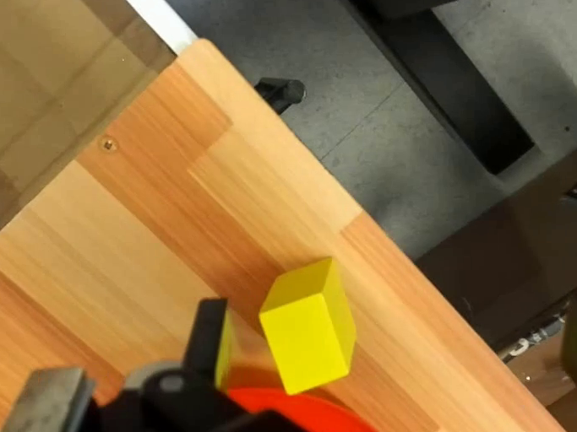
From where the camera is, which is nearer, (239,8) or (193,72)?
(193,72)

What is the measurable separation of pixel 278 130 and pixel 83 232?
0.325 feet

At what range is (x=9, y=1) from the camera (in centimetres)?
35.6

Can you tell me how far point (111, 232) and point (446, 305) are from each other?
0.165 metres

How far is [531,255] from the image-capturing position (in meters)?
0.698

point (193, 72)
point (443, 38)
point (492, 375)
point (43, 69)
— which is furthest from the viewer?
point (443, 38)

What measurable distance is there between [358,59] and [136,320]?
652 mm

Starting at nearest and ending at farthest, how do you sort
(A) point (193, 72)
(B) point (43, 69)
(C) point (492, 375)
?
(A) point (193, 72) < (C) point (492, 375) < (B) point (43, 69)

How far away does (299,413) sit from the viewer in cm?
30.1

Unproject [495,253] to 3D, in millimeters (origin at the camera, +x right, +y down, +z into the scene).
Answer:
(257, 47, 765)

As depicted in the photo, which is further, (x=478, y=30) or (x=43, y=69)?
(x=478, y=30)

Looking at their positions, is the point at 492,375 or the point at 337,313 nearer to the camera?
the point at 337,313

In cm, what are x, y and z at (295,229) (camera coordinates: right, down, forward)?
(0.3, 0.7, 28.9)

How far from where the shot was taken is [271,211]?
0.286 m

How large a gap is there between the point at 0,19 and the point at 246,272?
208 mm

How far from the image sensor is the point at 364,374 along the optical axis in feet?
1.019

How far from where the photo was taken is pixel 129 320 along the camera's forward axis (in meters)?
0.291

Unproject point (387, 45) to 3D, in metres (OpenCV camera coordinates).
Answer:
(0.130, -0.225, 0.829)

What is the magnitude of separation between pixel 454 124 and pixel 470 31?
0.400 ft

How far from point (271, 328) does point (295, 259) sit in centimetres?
4.3

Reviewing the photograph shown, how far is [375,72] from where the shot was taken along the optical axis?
0.869 m

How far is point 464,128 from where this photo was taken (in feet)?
2.824

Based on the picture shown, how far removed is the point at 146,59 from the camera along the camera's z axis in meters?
0.318
